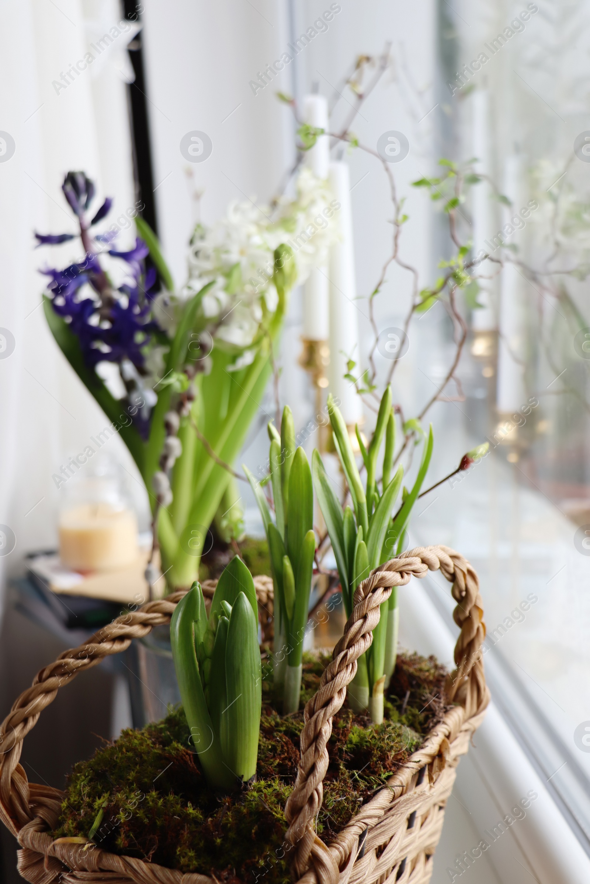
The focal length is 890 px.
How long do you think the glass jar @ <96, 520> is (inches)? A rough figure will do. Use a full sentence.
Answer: The span of the glass jar @ <96, 520> along its longest direction is 5 in.
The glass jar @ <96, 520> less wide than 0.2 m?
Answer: yep
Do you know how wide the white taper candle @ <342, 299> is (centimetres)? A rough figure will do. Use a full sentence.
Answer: In reality, the white taper candle @ <342, 299> is 2 cm wide.
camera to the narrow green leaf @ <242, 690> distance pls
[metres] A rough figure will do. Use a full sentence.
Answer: Looking through the camera, the narrow green leaf @ <242, 690> is about 0.42 m away.
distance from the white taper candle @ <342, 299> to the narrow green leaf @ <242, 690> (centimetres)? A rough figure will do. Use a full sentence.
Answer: In the real scene, the white taper candle @ <342, 299> and the narrow green leaf @ <242, 690> are separated by 38 cm, point to point.
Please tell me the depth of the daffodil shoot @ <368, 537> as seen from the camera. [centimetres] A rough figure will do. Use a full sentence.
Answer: The daffodil shoot @ <368, 537> appears at a camera distance of 47 cm.
